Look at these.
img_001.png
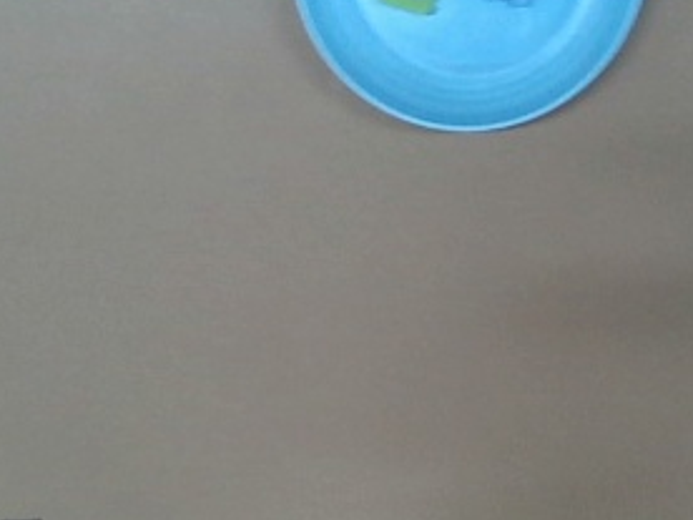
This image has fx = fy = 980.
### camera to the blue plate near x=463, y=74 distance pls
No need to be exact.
~22 inches

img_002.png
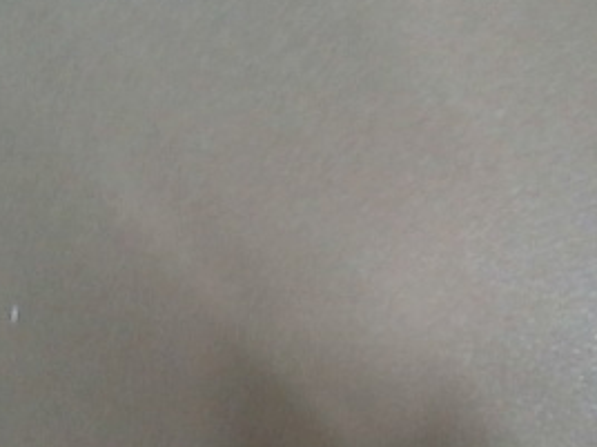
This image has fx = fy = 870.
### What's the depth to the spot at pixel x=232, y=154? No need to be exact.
~6 inches

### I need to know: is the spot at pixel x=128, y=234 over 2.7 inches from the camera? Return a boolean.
True

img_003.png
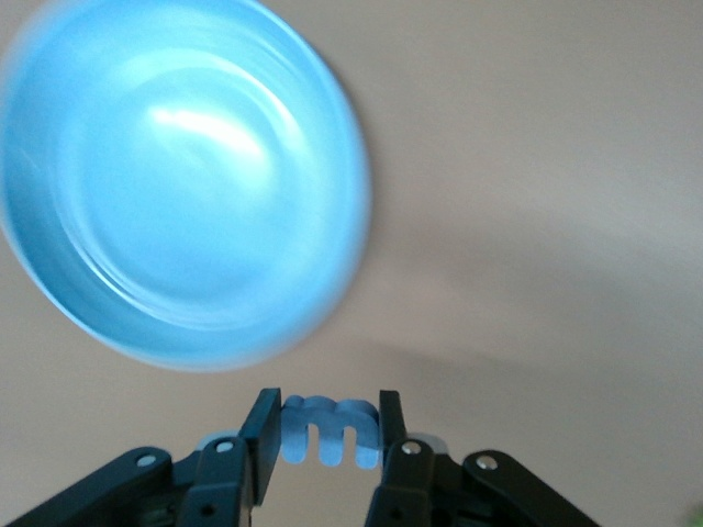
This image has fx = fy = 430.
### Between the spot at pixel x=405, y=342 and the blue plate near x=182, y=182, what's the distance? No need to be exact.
~6 inches

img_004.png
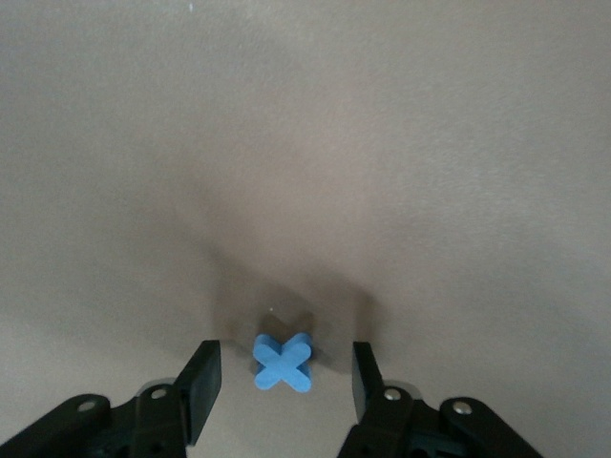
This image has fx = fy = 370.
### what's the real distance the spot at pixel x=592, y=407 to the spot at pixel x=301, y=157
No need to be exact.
~7 inches

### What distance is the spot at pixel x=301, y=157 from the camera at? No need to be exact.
~5 inches

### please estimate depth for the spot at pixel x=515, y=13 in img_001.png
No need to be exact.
~22 inches

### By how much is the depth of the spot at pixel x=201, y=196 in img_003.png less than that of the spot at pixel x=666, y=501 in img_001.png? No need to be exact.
15 inches

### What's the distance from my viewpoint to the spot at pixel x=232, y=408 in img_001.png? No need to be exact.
~25 inches

